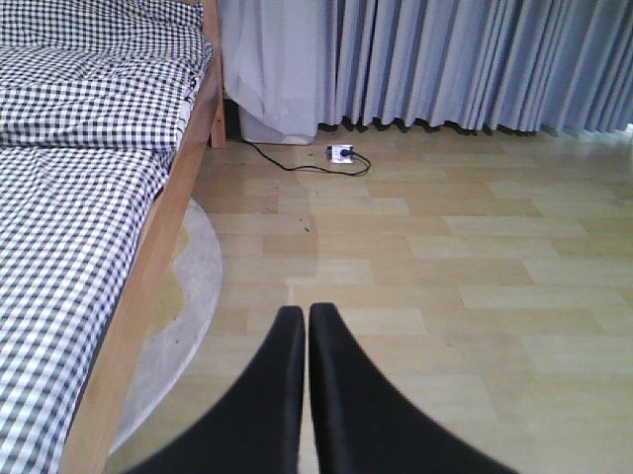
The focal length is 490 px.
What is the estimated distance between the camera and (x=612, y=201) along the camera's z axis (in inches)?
76.88

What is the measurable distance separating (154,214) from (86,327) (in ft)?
1.230

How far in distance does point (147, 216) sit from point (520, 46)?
6.258 ft

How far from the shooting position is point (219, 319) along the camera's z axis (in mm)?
1348

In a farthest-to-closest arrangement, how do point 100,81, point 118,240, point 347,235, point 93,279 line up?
point 347,235
point 100,81
point 118,240
point 93,279

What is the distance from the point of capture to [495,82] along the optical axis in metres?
2.299

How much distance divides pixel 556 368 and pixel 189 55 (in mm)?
1409

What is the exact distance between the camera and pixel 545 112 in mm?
2400

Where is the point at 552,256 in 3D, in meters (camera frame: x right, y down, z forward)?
(0.827, 0.136, 1.653)

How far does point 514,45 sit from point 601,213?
83.2 centimetres

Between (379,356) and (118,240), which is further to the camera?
(379,356)

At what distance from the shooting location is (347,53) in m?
2.195

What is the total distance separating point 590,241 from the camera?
1728 mm

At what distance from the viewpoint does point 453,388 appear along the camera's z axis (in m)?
1.200

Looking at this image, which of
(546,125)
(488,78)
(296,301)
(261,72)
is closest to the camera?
(296,301)

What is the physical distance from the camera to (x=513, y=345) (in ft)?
4.345

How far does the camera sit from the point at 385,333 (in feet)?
4.386

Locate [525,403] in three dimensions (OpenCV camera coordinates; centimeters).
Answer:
(52.4, 44.8, 117.5)

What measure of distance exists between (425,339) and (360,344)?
0.591 ft

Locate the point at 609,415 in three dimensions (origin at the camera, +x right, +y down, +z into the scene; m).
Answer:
(0.714, 0.470, 1.156)

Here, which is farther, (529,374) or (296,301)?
(296,301)

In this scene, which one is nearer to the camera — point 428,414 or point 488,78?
point 428,414
